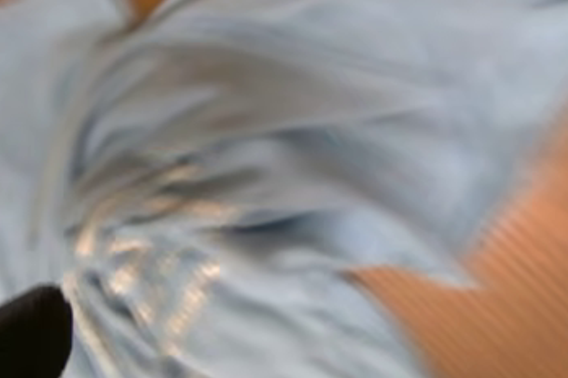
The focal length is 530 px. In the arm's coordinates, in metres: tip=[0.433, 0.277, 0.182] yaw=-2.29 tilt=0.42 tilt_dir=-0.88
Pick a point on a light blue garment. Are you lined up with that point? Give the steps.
Light blue garment: pixel (303, 127)
Spot straight below the gripper: (298, 181)
Error right in the image: about 0.002 m
Error up in the image: about 0.027 m
Image right, in the arm's axes = (cos(yaw), sin(yaw)) = (cos(-2.29), sin(-2.29)) = (-0.659, -0.752)
Image up, in the arm's axes = (-sin(yaw), cos(yaw)) = (0.752, -0.659)
Move = error right * image right + error up * image up = 0.002 * (-0.659, -0.752) + 0.027 * (0.752, -0.659) = (0.019, -0.019) m
Target = tip + move = (0.433, 0.277) + (0.019, -0.019) = (0.452, 0.258) m
Distance to move = sqrt(0.019^2 + (-0.019)^2) = 0.027 m
Lined up (within 0.02 m)? 0.027 >= 0.02, so no
